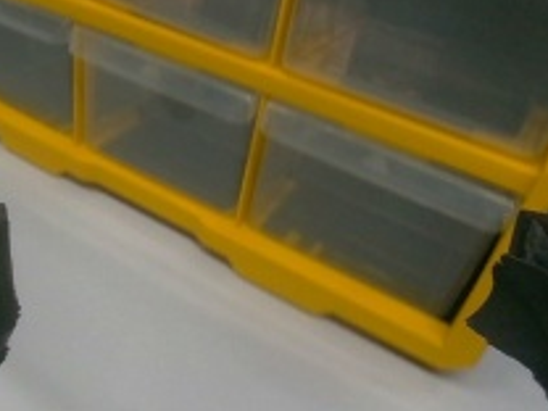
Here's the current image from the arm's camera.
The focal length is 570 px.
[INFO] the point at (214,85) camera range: 27.8 centimetres.
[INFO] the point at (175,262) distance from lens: 32.3 centimetres.
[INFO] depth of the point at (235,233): 31.6 centimetres.
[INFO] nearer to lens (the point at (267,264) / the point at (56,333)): The point at (56,333).
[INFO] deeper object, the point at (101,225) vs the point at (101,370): The point at (101,225).
